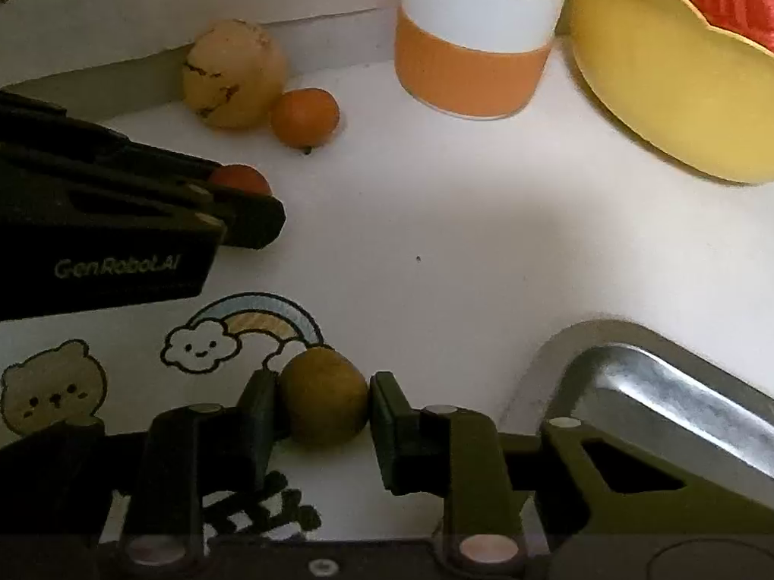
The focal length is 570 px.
Prompt: Of the two, the pale fruit at (234,75) and the metal tray, which one is farther back?
Response: pale fruit

Prompt: What's the grasp width for the orange? (Unit: centimetres) Leave out the unit.
Response: 3.0

Prompt: Find the distance between the orange and the camera. (Unit: centimetres) Leave out the unit.
Response: 24.0

Prompt: Compute the norm of the vector from the orange at (304,118) to the metal tray at (772,424). (Unit: centimetres) Leave out the unit.
Response: 23.0

Prompt: What is the distance between the camera and the small olive-brown fruit at (324,405)? (Unit: centimetres) Leave out the unit.
Response: 13.2

